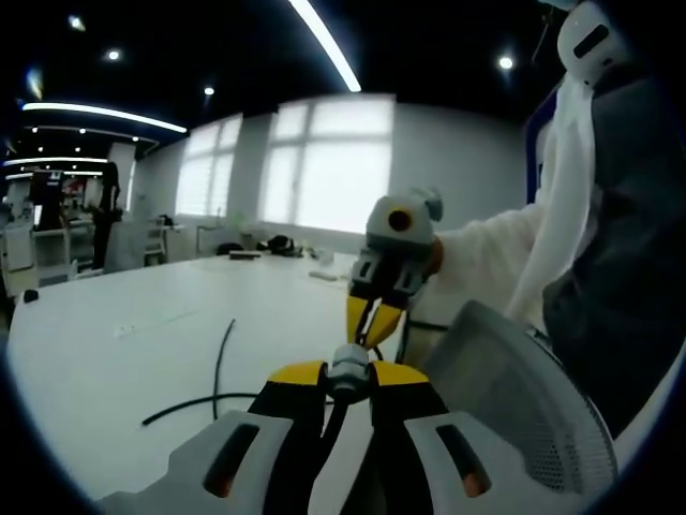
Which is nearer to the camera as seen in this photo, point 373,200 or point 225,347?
point 225,347

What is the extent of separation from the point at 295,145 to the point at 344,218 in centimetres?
117.1

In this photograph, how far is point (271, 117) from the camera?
262.2 cm

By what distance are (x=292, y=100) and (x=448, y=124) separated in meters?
2.06

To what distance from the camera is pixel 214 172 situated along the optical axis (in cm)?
297.7

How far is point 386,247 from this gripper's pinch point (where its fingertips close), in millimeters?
167

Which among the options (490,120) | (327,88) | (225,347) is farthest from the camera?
(327,88)

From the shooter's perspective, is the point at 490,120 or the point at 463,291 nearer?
the point at 463,291

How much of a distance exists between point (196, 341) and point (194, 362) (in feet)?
0.27

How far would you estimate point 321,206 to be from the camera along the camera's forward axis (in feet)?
8.51

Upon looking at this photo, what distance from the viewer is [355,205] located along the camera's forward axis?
247.9 centimetres

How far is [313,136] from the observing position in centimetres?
250.4

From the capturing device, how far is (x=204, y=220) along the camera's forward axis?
312.2 cm

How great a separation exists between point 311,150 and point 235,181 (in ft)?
4.11

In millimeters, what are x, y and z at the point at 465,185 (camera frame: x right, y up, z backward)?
(1266, 788, -2084)

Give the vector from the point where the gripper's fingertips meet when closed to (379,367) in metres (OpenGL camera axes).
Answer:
(0.012, 0.009, 0.021)

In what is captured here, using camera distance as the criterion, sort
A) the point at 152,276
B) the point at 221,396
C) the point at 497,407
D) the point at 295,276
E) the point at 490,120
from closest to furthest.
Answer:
the point at 497,407
the point at 221,396
the point at 152,276
the point at 295,276
the point at 490,120

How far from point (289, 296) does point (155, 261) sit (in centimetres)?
297.8

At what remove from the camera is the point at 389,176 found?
232.3 cm

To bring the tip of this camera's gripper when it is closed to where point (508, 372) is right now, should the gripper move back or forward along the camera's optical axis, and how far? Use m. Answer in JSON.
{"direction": "forward", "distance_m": 0.049}

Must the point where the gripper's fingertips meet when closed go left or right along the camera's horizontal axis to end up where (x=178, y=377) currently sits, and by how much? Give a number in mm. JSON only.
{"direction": "left", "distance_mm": 314}

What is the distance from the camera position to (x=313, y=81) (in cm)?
235.1

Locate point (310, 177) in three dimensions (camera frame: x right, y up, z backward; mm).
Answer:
(-435, 980, -2579)

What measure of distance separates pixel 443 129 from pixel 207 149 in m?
3.59

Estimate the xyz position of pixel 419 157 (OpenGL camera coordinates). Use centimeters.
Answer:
(79.2, 110.5, -219.4)

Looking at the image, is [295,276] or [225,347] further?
[295,276]

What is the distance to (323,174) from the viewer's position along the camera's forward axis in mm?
2533
